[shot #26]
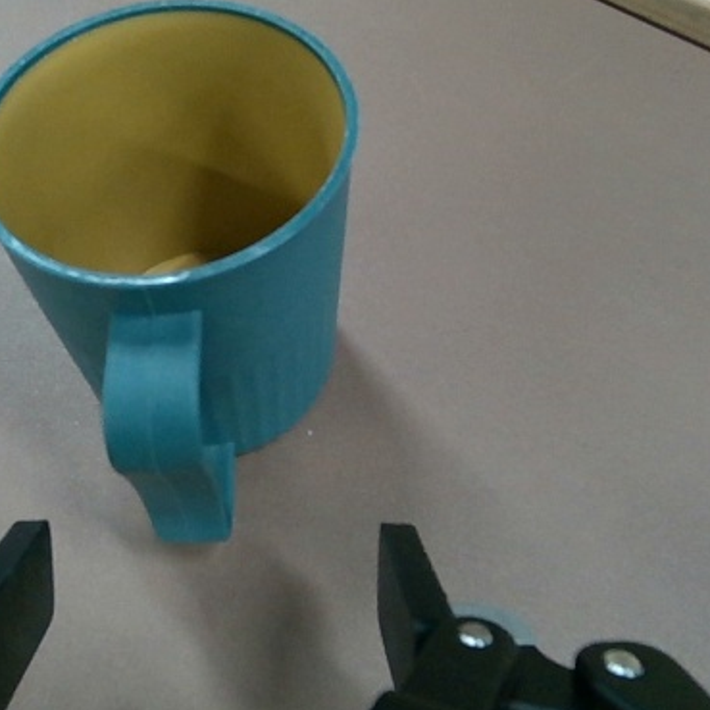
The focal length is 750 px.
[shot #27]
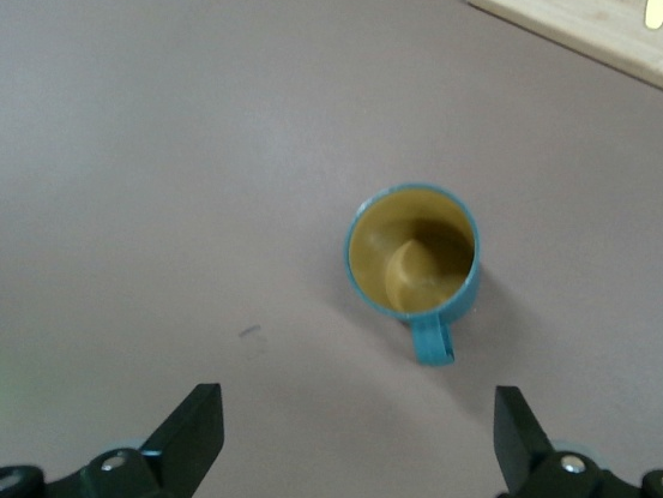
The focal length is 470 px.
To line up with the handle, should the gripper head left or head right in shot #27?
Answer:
right
